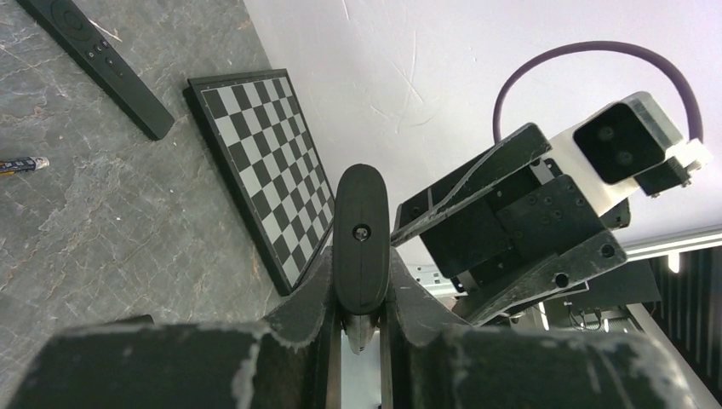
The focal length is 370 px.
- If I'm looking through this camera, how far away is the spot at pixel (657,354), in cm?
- Around 3.3 centimetres.
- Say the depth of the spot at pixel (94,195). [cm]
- About 30.1 centimetres from the camera.
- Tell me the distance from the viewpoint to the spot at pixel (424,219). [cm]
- 19.3 centimetres.
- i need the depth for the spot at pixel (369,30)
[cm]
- Maybe 68.4 centimetres.
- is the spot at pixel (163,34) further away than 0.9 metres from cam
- no
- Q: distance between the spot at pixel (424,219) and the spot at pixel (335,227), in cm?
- Close to 10.6 centimetres.
